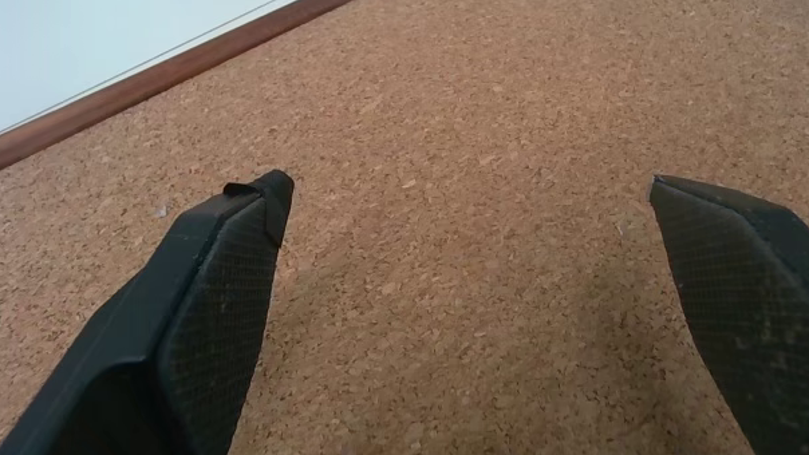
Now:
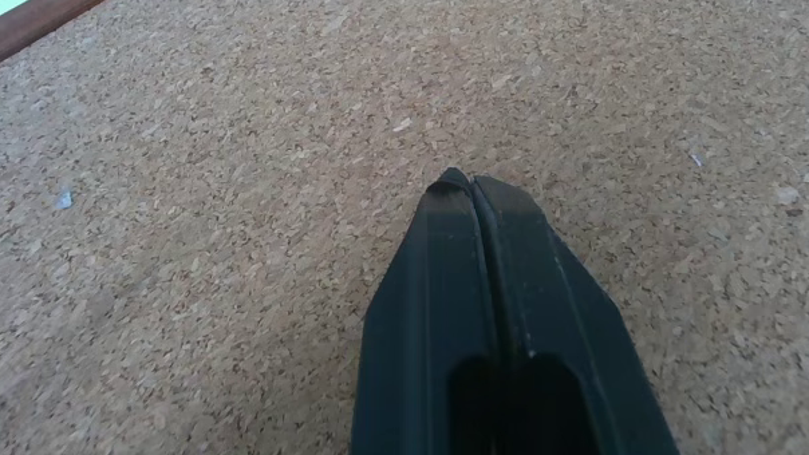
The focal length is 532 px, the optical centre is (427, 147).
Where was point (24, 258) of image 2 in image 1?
[130, 248]
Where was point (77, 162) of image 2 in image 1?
[172, 186]
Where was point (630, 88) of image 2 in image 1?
[581, 174]
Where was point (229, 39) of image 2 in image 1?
[292, 109]
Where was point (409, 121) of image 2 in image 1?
[414, 181]
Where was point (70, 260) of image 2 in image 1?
hidden
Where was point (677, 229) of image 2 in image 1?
[595, 276]
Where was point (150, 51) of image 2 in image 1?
[233, 112]
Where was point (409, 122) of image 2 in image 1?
[414, 182]
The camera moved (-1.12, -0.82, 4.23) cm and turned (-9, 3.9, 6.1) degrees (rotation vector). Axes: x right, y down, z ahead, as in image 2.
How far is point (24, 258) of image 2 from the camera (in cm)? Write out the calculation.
Match in image 1: (130, 248)
Lens distortion: small
With the camera's turn undone = (130, 248) rotated by (9, -3.9, -6.1) degrees = (96, 199)
Shift in x = 96 - 24 = 72 px
Pixels from centre = 96 - 427 = -331 px
Depth = (focal length · move right - pixels from centre · move ahead) / shift = (532 · (-1.12) - (-331) · 4.23) / 72 = (-595.84 - (-1400.13)) / 72 = 804.29 / 72 = 11.2 cm
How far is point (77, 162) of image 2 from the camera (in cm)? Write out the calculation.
Match in image 1: (172, 186)
Lens distortion: small
With the camera's turn undone = (172, 186) rotated by (9, -3.9, -6.1) degrees = (128, 132)
Shift in x = 128 - 77 = 51 px
Pixels from centre = 128 - 427 = -299 px
Depth = (focal length · move right - pixels from centre · move ahead) / shift = (532 · (-1.12) - (-299) · 4.23) / 51 = (-595.84 - (-1264.77)) / 51 = 668.93 / 51 = 13.1 cm
